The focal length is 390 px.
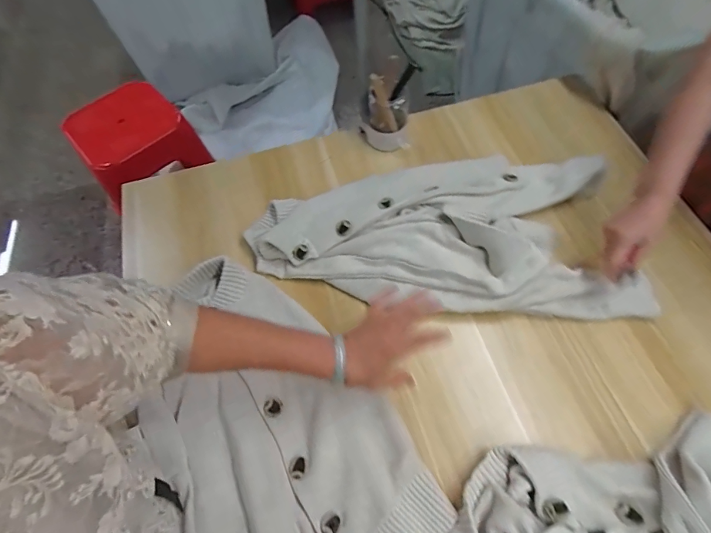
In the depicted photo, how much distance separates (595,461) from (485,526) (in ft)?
0.573

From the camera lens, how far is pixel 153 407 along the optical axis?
55.0cm

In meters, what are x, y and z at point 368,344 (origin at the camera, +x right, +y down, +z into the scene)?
(0.015, 0.094, 0.470)

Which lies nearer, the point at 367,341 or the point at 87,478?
the point at 87,478

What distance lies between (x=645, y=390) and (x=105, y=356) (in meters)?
0.672

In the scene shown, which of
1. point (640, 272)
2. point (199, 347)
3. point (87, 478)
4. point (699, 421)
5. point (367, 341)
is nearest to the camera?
point (87, 478)

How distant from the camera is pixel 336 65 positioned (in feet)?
6.398

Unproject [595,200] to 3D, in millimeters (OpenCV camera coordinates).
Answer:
(418, -115, 684)

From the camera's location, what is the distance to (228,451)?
51.0 centimetres

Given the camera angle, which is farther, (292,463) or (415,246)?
(415,246)

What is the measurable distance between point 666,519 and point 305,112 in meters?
1.869

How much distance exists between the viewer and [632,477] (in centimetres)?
50.1

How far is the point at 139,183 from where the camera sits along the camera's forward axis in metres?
0.760

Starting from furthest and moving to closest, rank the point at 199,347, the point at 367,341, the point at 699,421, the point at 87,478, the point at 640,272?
the point at 640,272
the point at 699,421
the point at 367,341
the point at 199,347
the point at 87,478

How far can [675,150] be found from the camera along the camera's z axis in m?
0.522

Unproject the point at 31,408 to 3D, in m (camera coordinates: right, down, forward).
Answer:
(-0.162, 0.071, 0.197)

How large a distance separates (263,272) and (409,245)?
249 millimetres

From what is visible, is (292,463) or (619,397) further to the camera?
(619,397)

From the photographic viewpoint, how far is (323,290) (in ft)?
2.137

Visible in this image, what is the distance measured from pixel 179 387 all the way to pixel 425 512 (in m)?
0.370

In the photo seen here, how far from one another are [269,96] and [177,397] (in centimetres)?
165.1

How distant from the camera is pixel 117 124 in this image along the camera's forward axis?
115.8 cm

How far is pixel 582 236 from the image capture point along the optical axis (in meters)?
0.668
